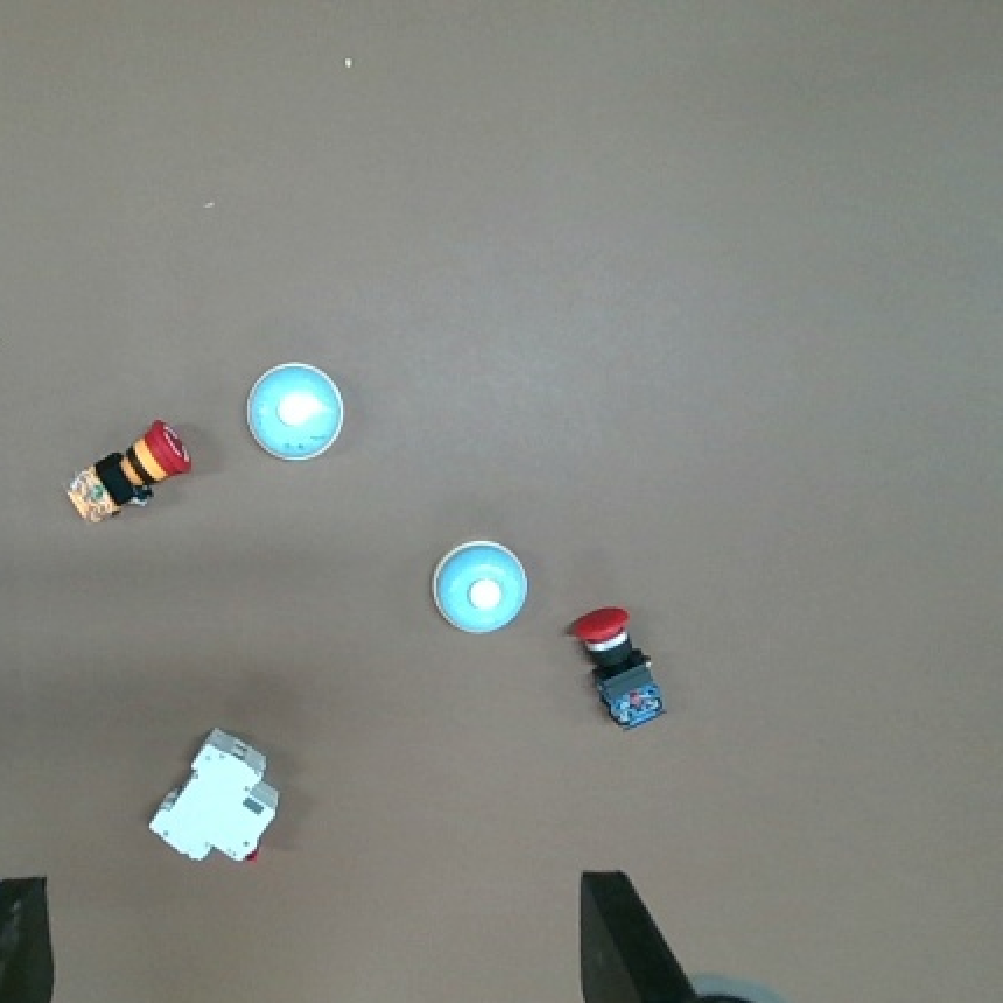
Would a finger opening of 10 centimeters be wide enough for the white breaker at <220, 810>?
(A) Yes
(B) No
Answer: (A)
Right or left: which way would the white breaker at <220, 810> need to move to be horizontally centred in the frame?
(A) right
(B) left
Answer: (A)
